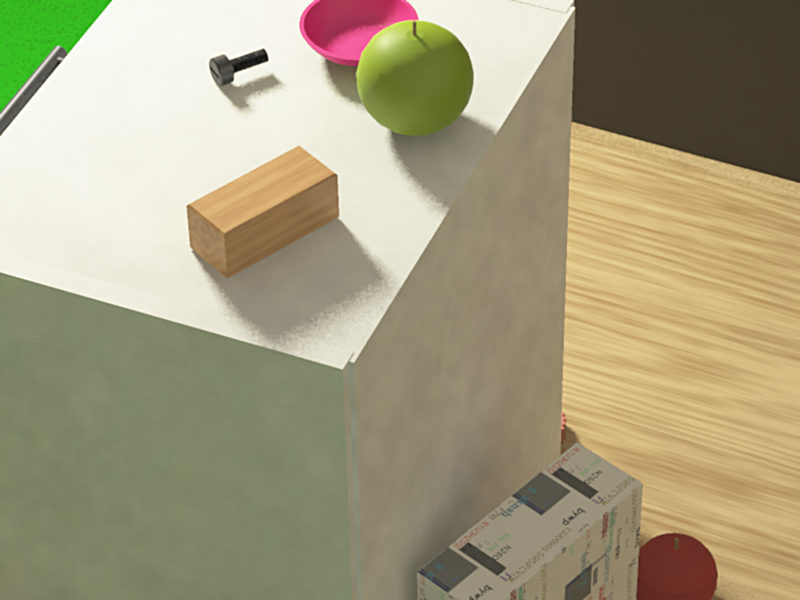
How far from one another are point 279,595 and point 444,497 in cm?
15.4

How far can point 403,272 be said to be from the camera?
5.410 ft

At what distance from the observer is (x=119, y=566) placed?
1797 millimetres

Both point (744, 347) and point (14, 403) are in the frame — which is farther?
point (744, 347)

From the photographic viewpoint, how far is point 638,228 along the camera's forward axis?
236.0 centimetres

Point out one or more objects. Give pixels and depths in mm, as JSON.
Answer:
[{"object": "block", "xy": [263, 211], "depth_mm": 1637}, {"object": "bowl", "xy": [349, 25], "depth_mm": 1821}]

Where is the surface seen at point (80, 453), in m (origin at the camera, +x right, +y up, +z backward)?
(-0.199, -0.095, -1.737)

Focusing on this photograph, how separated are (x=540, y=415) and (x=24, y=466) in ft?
1.416

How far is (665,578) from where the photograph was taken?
2.003 m

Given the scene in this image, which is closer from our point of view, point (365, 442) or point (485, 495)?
point (365, 442)

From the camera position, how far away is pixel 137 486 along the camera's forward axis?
1735 mm

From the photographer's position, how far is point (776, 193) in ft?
7.843

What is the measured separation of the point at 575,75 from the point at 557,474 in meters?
0.651

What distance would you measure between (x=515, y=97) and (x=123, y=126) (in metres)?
0.248

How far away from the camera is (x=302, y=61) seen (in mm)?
1800

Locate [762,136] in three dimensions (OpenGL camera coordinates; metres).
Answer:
(0.309, 0.140, -2.384)

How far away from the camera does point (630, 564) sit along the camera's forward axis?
1.898 metres

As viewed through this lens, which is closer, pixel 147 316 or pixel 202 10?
pixel 147 316
